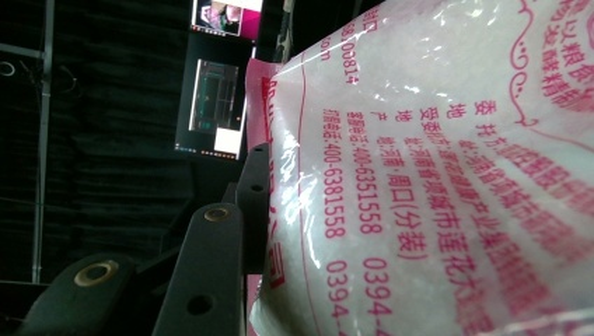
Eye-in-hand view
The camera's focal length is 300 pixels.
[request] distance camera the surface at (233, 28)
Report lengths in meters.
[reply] 1.88 m
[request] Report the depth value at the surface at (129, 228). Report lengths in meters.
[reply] 2.64 m
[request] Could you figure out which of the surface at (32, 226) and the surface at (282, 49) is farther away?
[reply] the surface at (32, 226)
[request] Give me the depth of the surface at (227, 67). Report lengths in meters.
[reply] 1.94 m
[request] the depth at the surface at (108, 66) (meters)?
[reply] 2.33 m
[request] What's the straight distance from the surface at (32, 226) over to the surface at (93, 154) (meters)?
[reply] 0.86 m
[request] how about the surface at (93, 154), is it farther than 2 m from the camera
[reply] yes
